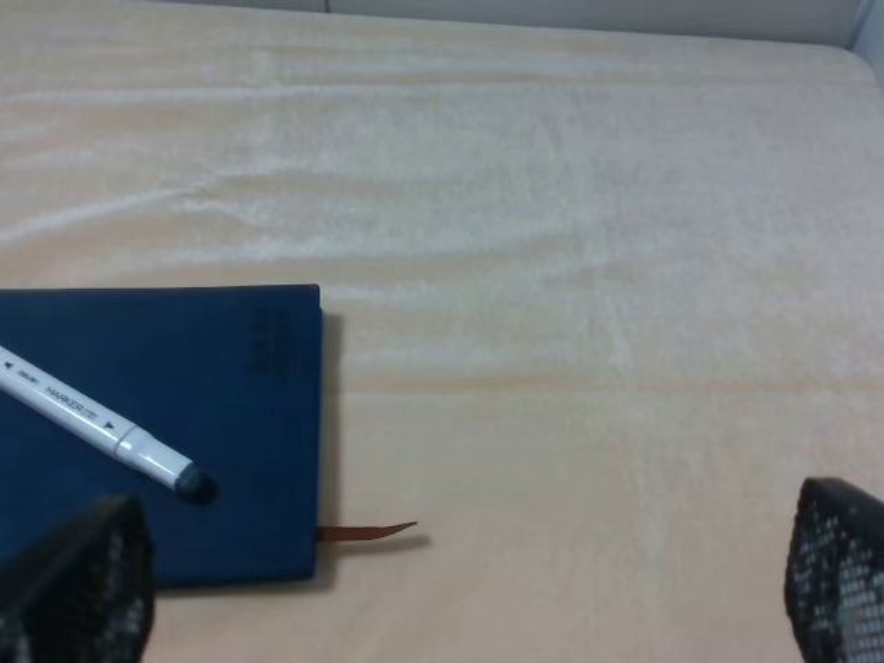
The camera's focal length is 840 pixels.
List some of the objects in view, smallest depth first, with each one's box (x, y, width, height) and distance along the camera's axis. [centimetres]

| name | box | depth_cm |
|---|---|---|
| white marker pen | [0, 347, 206, 152] | 36.6 |
| dark blue notebook | [0, 286, 322, 301] | 40.5 |

